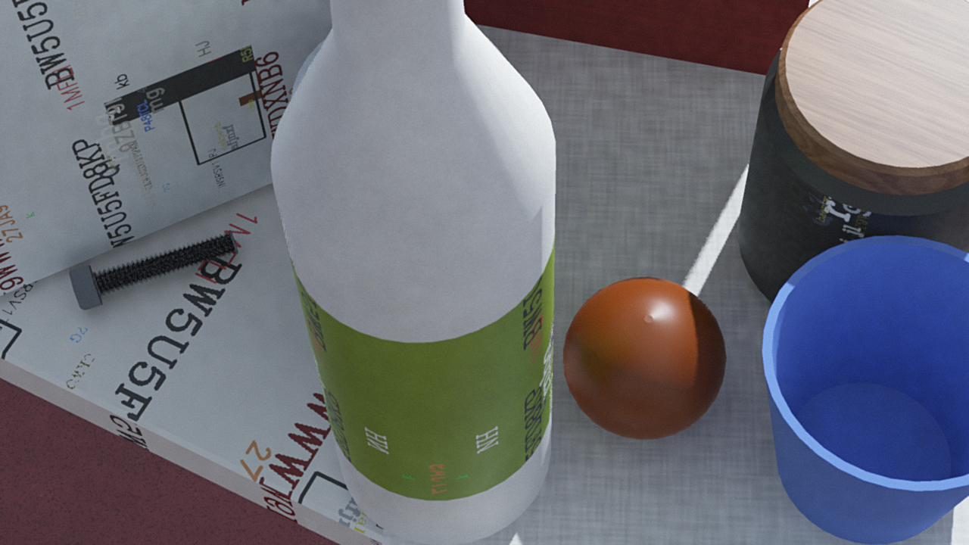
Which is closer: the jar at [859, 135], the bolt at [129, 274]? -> the jar
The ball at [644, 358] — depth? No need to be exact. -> 23 inches
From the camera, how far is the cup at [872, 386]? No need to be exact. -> 25 inches
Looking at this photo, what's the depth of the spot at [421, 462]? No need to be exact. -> 21 inches
